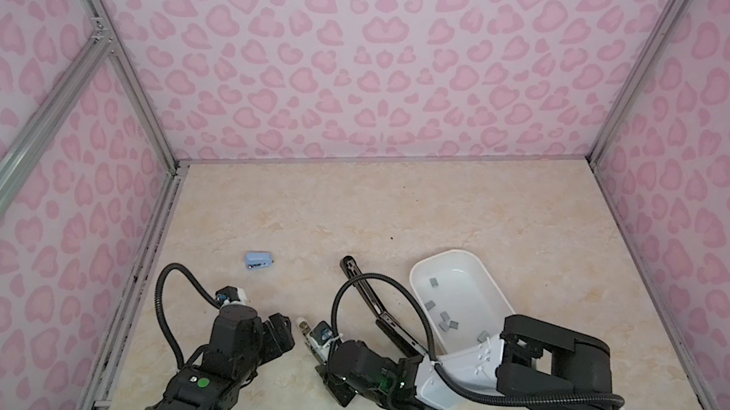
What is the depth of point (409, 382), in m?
0.66
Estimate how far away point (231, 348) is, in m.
0.63
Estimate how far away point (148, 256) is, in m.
1.07
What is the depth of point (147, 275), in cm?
103.3
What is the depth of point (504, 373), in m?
0.49
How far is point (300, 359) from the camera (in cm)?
88.1
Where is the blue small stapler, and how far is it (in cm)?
(254, 260), 100.4 cm
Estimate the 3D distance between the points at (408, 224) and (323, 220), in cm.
21.2
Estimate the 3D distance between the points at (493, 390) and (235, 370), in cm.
36.8
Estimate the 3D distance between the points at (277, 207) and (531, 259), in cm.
63.1
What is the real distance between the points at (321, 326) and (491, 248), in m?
0.48
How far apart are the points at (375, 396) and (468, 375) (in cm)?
20.8
